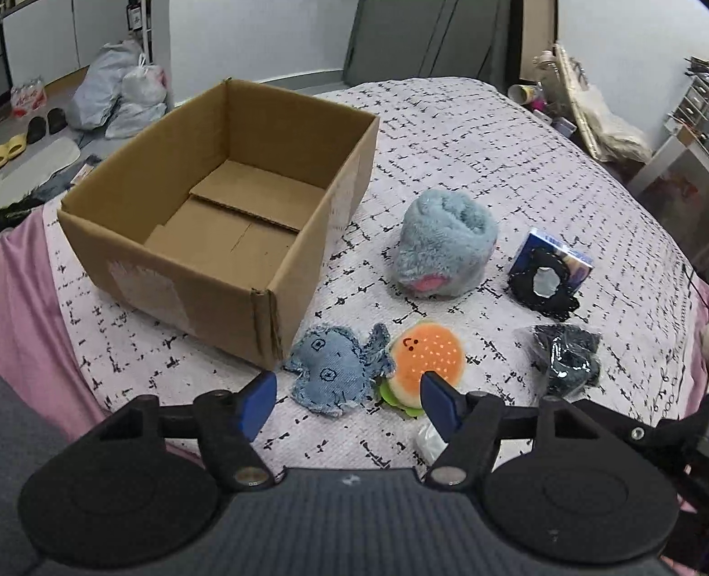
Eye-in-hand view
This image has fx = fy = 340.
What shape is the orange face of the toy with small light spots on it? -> It is round.
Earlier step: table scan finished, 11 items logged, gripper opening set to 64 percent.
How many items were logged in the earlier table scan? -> 11 items
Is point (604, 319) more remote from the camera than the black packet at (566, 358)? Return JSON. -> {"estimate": true}
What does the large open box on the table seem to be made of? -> Brown cardboard
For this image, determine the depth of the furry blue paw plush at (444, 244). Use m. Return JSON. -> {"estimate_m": 0.231}
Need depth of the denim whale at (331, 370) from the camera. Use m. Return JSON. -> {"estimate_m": 0.199}
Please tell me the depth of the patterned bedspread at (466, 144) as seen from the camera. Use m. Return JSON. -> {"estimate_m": 0.428}
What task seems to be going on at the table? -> Probably packing items into a box
